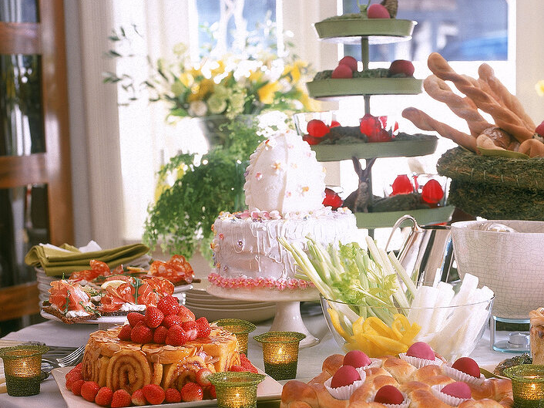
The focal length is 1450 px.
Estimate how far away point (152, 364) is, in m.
1.835
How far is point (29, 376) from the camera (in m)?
1.931
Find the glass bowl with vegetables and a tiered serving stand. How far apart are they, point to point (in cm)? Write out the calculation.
Glass bowl with vegetables: pixel (391, 302), depth ≈ 207.7 cm
Tiered serving stand: pixel (369, 90), depth ≈ 270.3 cm
Difference across the image ≈ 41.3 cm
Depth difference = 270.3 - 207.7 = 62.6 cm
Distance = √(difference across the image² + depth difference²) = √(41.3² + 62.6²) = 75.0 cm
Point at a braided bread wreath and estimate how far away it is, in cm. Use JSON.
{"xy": [399, 397], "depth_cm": 178.1}
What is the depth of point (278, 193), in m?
2.372
